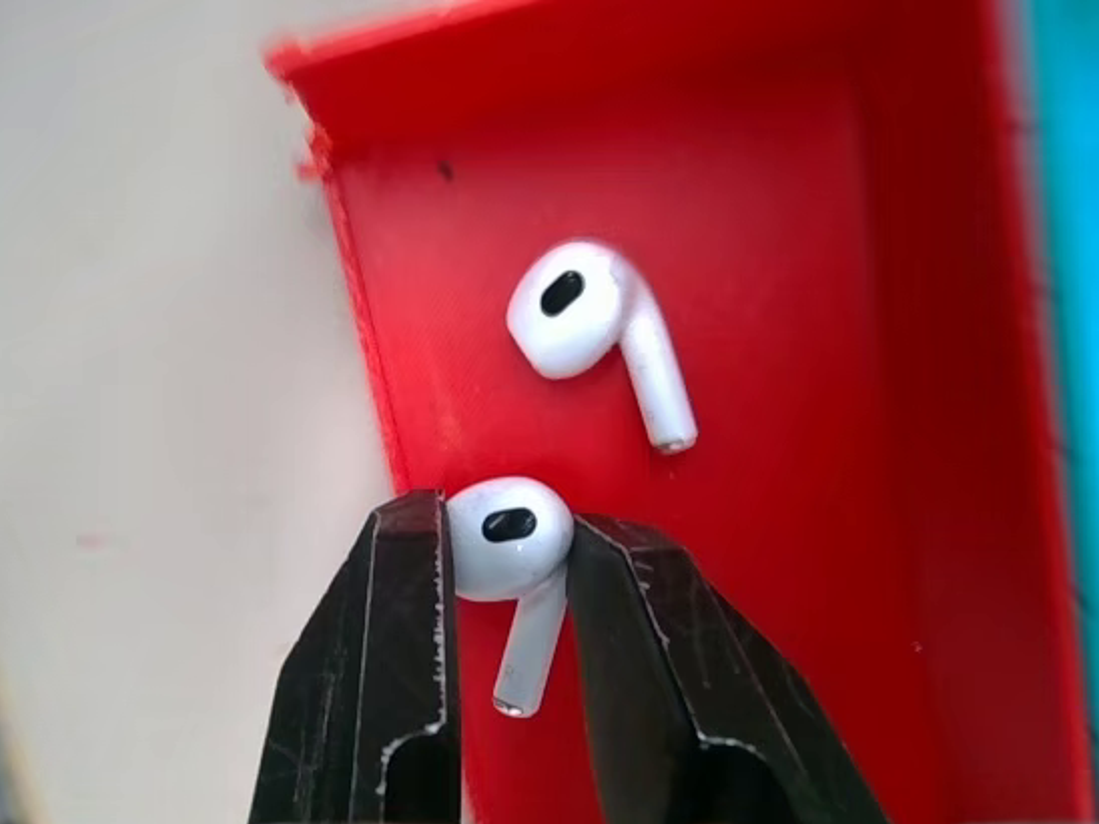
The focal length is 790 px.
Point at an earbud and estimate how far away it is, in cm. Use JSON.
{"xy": [584, 301], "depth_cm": 9.6}
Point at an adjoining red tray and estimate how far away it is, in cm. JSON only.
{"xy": [797, 161], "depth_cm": 10.1}
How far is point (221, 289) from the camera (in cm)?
10.9
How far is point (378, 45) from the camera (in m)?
0.08
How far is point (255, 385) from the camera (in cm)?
11.1
